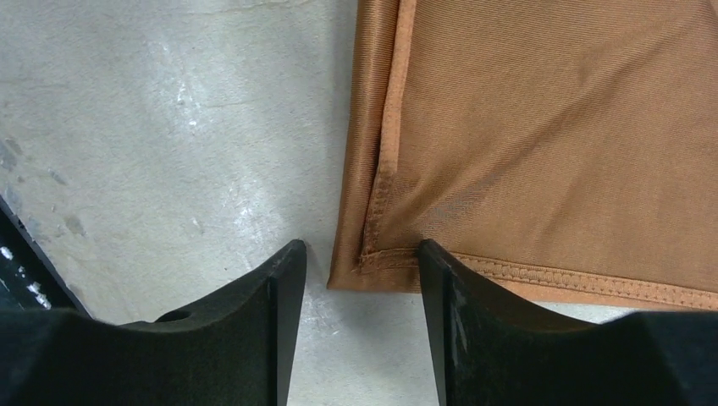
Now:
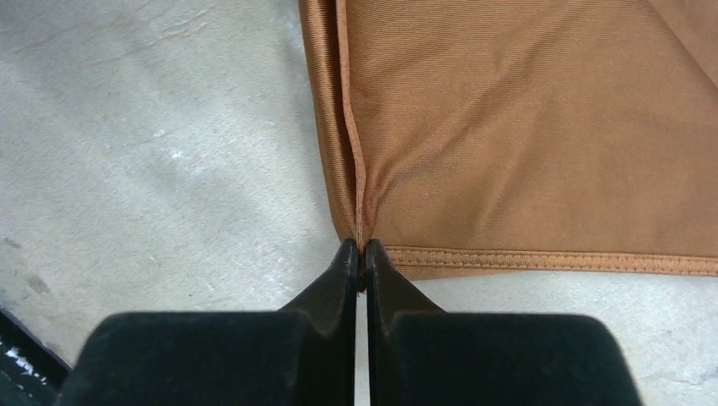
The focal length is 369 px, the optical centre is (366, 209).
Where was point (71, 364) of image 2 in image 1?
[90, 311]
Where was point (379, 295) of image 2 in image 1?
on the gripper
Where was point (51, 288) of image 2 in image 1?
[87, 231]
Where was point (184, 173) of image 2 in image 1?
[249, 147]
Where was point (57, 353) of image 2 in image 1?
[78, 296]
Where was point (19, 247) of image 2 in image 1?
[64, 184]
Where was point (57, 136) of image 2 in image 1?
[129, 80]
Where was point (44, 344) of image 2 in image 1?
[67, 285]
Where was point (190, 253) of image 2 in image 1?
[237, 227]
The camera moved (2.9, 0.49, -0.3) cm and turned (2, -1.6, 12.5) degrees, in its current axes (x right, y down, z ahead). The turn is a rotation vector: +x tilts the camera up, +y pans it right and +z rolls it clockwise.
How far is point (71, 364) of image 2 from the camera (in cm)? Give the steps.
Same point in image 1: (90, 311)
Lens distortion: small
With the camera's turn undone = (90, 311) rotated by (-2, 1.6, -12.5) degrees = (132, 379)
Parallax in x = 132 - 71 = 61 px
Pixels from centre = 132 - 366 = -234 px
Depth = (focal length * move right - pixels from centre * move ahead) / parallax = (369 * 2.9 - (-234) * (-0.3)) / 61 = (1070.1 - 70.2) / 61 = 999.9 / 61 = 16.4 cm
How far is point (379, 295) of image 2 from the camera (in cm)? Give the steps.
Same point in image 1: it moves with the camera, so can't triangulate
Estimated depth: about 8.8 cm
